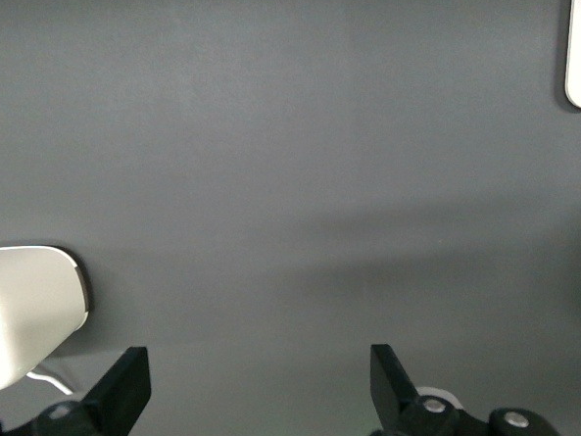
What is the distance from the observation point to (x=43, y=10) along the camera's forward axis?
0.47 meters

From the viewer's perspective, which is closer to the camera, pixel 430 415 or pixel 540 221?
pixel 430 415

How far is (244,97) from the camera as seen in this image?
1.616 ft

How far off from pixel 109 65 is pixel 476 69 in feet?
1.53

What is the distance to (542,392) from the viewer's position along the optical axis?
597mm

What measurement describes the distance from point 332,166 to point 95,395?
0.43 metres

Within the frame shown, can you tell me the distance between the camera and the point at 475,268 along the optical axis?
0.55m

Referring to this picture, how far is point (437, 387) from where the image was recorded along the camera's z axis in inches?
23.40

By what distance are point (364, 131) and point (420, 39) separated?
12.9cm

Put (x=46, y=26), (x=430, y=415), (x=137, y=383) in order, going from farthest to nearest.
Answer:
(x=46, y=26) → (x=137, y=383) → (x=430, y=415)

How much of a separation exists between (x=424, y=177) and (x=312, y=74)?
0.666 feet

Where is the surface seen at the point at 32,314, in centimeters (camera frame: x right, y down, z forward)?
(-29.8, 11.1, 42.8)

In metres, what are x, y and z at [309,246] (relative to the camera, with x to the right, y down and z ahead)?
(0.026, 0.041, 0.540)

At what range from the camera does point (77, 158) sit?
0.51 metres

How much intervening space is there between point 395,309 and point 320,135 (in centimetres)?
27.6

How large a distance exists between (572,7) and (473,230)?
293mm

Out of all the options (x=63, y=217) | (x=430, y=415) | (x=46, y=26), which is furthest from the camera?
(x=63, y=217)

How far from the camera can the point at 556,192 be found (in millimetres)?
524

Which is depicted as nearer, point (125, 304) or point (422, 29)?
point (422, 29)

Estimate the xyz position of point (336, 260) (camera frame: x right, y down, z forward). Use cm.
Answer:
(6.6, 6.1, 54.5)

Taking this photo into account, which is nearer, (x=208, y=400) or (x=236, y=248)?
(x=236, y=248)

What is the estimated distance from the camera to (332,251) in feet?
1.78

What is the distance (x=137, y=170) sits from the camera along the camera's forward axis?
0.51 meters
